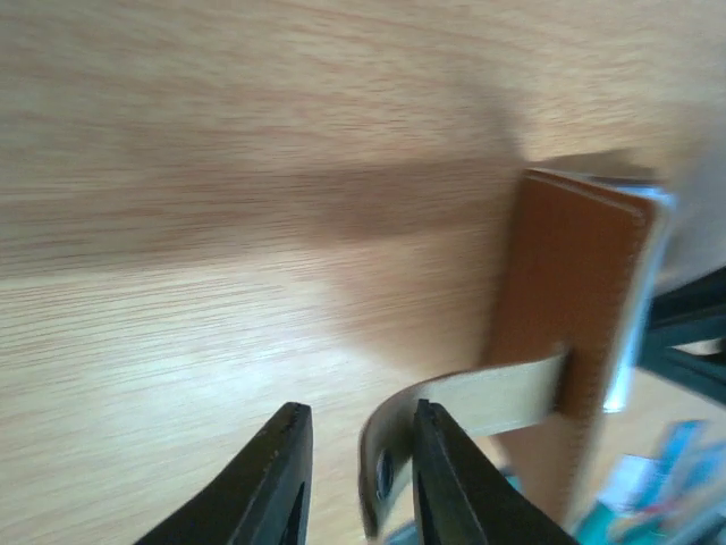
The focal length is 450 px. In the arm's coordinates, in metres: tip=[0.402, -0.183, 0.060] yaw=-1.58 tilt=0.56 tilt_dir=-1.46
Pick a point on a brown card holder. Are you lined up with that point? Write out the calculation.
Brown card holder: pixel (585, 239)
Spot straight below the gripper: (280, 330)
Error right in the image ≈ 0.080 m
Error up in the image ≈ 0.028 m
Image right, in the arm's axes = (cos(yaw), sin(yaw)) = (cos(-1.58), sin(-1.58)) = (-0.009, -1.000)
Image up, in the arm's axes = (-sin(yaw), cos(yaw)) = (1.000, -0.009)
Move = error right × image right + error up × image up = 0.080 × (-0.009, -1.000) + 0.028 × (1.000, -0.009) = (0.027, -0.080) m
New position = tip + move = (0.402, -0.183) + (0.027, -0.080) = (0.429, -0.263) m
Distance to move = √(0.027² + (-0.080)²) = 0.084 m
Lined up (within 0.02 m)? 0.084 ≥ 0.02, so no
